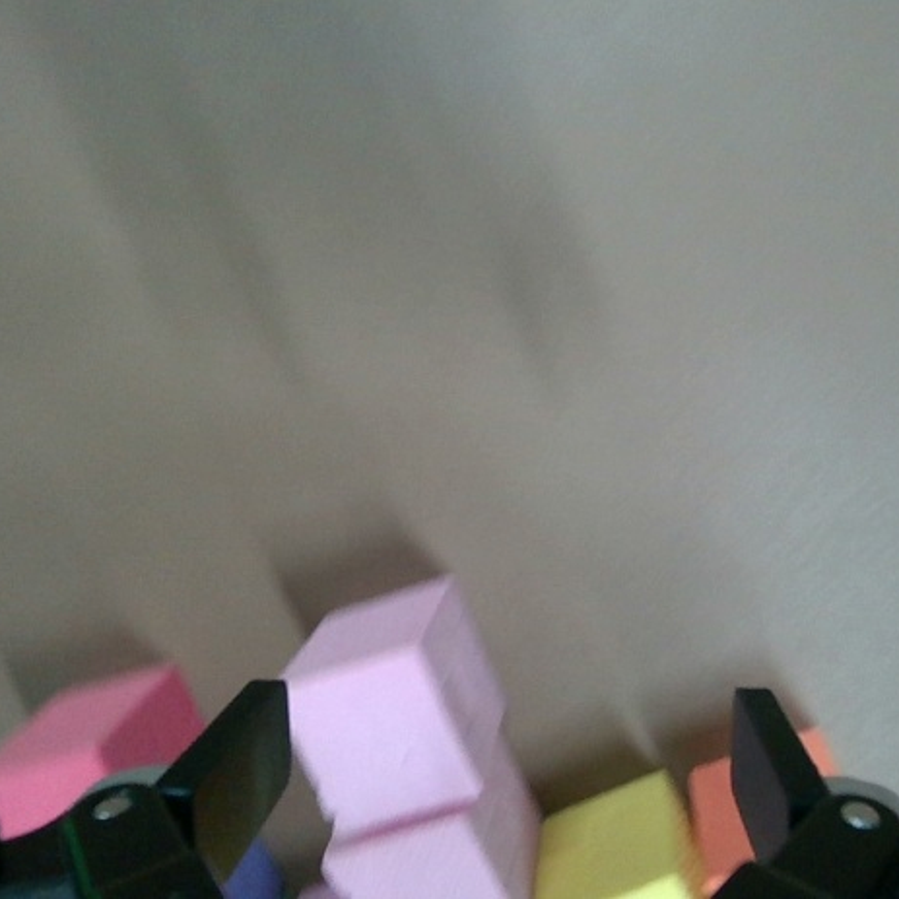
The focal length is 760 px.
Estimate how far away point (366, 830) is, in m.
0.28
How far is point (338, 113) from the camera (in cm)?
27.1
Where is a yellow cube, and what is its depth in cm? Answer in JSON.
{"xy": [620, 845], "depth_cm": 30.1}
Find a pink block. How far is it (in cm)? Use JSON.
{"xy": [133, 719], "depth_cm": 29.8}
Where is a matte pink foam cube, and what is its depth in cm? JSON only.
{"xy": [395, 694], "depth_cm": 26.0}
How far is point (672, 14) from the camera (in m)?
0.26
